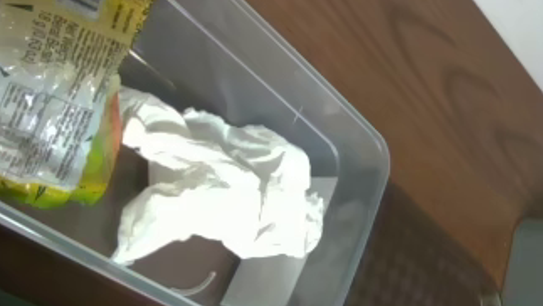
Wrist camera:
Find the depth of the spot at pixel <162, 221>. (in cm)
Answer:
That's 27.7 cm.
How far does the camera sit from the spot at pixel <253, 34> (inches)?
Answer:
The camera is 10.5 in from the spot at pixel <253, 34>.
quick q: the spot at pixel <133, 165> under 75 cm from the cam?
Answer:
Yep.
